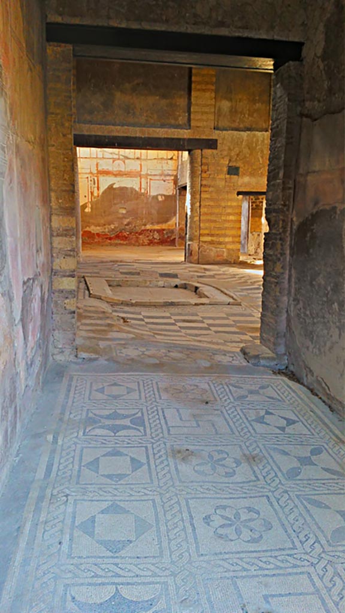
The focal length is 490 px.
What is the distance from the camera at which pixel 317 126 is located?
11.3 ft

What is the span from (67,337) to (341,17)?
293cm

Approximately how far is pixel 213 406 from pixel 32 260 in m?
1.46

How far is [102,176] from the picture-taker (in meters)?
16.7

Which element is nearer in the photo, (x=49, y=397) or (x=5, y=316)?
(x=5, y=316)

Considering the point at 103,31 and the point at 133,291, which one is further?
the point at 133,291

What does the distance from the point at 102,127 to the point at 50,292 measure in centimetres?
813

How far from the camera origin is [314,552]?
1865 millimetres

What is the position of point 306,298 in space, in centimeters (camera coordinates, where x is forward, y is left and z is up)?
(363, -99, 6)

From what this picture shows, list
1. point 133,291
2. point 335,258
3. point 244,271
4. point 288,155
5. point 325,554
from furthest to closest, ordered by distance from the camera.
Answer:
point 244,271 > point 133,291 > point 288,155 > point 335,258 > point 325,554

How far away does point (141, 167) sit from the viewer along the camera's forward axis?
1705 centimetres

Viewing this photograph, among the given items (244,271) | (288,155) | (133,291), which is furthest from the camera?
(244,271)

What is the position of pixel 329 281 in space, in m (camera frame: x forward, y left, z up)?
(3.24, -1.03, 0.17)

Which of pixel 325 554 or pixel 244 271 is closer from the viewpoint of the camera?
pixel 325 554

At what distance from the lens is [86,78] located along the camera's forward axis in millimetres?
10898

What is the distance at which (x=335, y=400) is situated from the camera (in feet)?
10.3

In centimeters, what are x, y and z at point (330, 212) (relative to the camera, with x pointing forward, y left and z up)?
(321, -103, 61)

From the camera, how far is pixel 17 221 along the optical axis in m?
2.44

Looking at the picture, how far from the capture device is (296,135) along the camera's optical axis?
3.80 m

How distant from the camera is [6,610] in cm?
154

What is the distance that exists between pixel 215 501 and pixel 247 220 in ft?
47.1

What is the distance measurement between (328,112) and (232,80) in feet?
29.8

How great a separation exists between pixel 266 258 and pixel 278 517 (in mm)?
2528
